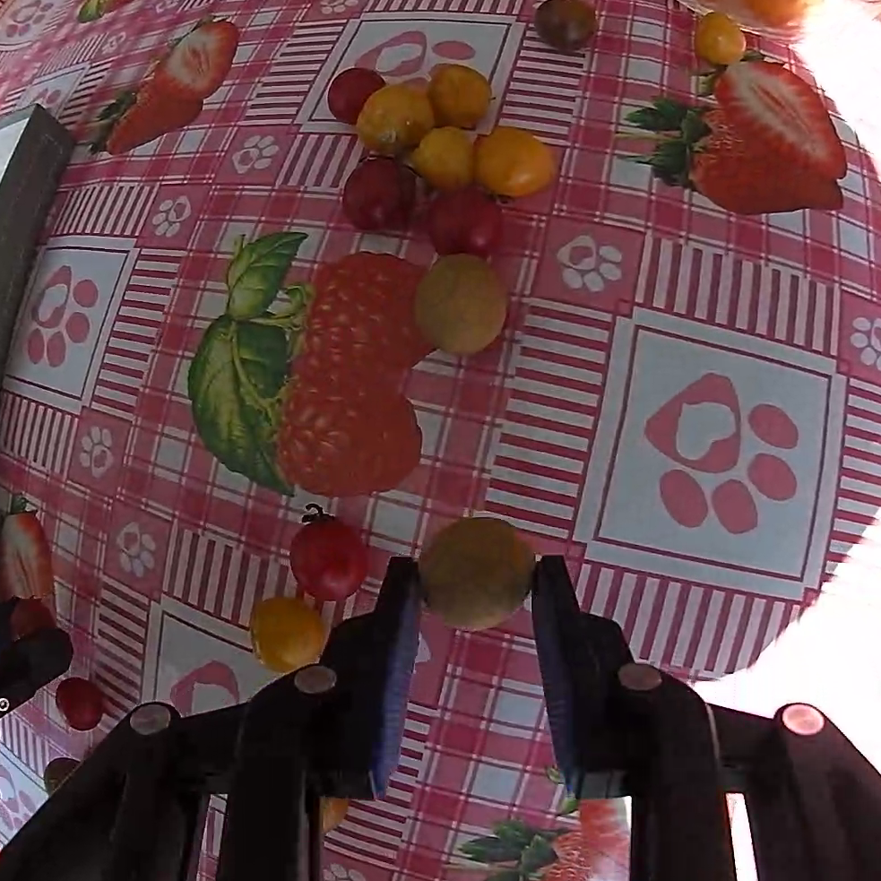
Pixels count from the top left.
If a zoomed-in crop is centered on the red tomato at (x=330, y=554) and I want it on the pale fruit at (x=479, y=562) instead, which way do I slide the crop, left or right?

Right

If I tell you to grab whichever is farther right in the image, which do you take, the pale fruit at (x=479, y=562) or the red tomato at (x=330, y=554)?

The pale fruit

